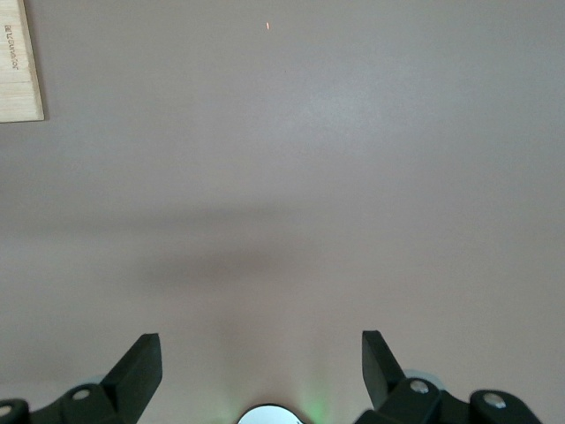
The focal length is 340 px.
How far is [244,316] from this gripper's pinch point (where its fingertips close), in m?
0.544

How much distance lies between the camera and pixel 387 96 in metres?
0.595

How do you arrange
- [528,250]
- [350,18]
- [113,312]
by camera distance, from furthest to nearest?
1. [113,312]
2. [528,250]
3. [350,18]

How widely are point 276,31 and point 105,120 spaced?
13.59 inches

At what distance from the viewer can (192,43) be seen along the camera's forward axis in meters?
0.588

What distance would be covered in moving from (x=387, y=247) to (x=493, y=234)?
0.200 meters

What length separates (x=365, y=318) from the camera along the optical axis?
0.675m

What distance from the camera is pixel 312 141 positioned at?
24.16 inches

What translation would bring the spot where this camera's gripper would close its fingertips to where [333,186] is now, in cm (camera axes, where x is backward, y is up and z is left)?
(-46.4, 10.8, -10.0)

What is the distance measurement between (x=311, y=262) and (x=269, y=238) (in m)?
0.092

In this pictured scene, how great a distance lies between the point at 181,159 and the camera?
62.7 centimetres

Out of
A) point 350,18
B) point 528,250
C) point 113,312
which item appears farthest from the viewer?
point 113,312

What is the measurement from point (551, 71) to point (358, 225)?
0.417 metres

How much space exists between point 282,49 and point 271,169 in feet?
0.679

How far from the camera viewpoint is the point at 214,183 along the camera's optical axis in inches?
24.94

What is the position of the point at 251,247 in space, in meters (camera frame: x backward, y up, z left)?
(-0.655, -0.066, 0.064)

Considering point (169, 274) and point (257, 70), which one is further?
point (169, 274)

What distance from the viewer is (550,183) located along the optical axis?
0.613 meters

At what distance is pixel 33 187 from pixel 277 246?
479 mm

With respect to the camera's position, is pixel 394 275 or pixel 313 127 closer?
pixel 313 127

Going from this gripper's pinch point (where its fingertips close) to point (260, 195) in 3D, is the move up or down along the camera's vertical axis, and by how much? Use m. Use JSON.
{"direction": "up", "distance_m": 0.093}

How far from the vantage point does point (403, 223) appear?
2.090ft

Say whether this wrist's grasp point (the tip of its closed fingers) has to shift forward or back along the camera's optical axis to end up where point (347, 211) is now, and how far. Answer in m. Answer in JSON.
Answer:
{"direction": "forward", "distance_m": 0.472}

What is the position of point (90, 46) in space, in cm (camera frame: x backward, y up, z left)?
(-59.3, 29.3, 34.1)

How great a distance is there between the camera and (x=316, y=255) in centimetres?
65.4

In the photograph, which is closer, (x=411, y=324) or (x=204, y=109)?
(x=204, y=109)

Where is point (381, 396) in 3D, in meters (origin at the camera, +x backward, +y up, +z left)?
(-0.120, -0.065, -0.034)
